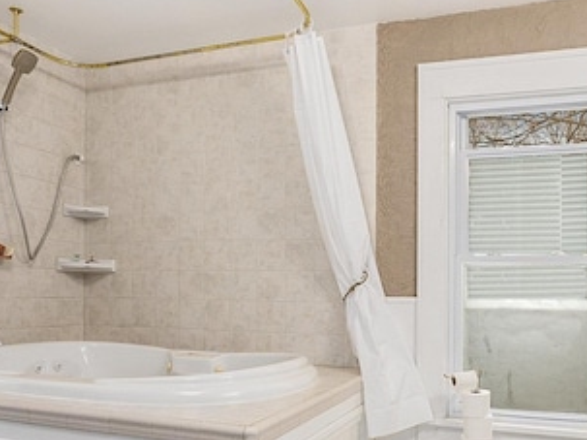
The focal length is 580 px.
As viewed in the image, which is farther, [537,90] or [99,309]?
[99,309]

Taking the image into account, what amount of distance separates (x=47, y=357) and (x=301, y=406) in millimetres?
1606

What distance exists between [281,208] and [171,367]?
0.98 m

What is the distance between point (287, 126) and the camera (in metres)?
3.09

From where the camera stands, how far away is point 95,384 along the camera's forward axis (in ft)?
6.41

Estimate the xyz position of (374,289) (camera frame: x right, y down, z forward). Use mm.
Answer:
(354, 306, 2485)

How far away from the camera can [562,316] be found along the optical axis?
2591 millimetres

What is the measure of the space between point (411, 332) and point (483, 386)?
44 cm

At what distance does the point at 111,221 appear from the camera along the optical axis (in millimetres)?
3481

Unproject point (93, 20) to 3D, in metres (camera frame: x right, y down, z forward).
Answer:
(-0.96, -0.95, 3.05)

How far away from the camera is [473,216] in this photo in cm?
279

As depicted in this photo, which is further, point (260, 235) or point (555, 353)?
point (260, 235)

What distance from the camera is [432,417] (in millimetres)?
2559

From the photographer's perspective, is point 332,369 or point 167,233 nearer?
point 332,369

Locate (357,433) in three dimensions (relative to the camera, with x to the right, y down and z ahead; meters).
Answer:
(0.29, 0.96, 2.52)

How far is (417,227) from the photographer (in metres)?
2.78

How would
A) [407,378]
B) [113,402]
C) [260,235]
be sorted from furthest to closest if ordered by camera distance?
[260,235], [407,378], [113,402]

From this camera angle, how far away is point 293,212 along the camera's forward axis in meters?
3.03

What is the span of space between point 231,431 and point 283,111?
1926mm

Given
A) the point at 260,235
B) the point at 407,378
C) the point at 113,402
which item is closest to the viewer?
the point at 113,402

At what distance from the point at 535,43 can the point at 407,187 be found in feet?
2.77

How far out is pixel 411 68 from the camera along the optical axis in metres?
2.89

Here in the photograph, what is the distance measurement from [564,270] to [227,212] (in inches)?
67.5
